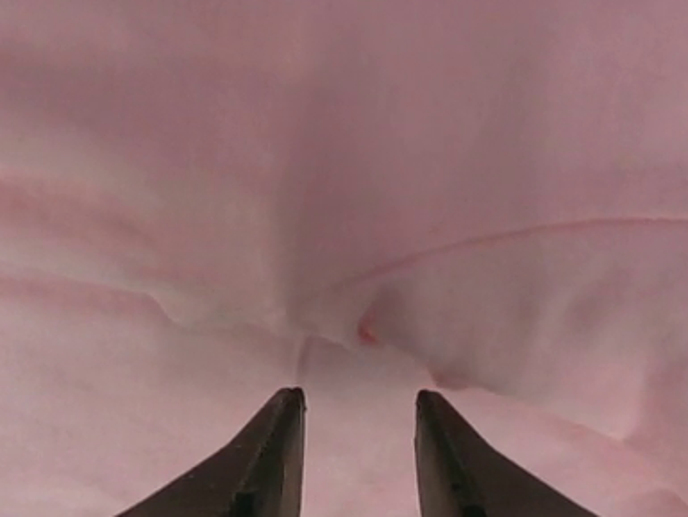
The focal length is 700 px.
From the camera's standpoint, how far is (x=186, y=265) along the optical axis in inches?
5.64

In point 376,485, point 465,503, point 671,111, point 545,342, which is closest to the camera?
point 465,503

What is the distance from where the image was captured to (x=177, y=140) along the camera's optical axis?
132 millimetres

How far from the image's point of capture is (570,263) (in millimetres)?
144

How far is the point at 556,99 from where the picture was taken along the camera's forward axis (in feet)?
0.421

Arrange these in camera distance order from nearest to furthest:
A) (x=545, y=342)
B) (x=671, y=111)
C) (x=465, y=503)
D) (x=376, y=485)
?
1. (x=465, y=503)
2. (x=671, y=111)
3. (x=545, y=342)
4. (x=376, y=485)

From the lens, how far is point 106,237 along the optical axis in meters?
0.140

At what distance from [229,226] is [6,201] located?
42 mm

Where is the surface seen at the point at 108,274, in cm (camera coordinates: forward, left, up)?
(14.4, 4.8, -0.3)

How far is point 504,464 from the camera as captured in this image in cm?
9.9

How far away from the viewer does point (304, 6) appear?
0.400 ft

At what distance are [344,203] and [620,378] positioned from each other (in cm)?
7.5

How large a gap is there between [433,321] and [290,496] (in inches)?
1.95

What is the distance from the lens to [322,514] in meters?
0.177

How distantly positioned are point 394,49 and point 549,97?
0.097ft

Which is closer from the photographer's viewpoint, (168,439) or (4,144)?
(4,144)

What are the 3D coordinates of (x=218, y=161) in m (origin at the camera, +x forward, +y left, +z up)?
(0.133, 0.023, 0.018)

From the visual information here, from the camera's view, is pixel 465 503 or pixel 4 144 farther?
pixel 4 144

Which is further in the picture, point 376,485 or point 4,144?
point 376,485

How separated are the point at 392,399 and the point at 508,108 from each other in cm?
7.0

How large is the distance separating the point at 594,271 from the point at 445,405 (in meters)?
0.043

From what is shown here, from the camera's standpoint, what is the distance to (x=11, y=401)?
0.157 metres

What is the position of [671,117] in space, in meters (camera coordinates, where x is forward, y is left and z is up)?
(0.128, -0.060, 0.026)
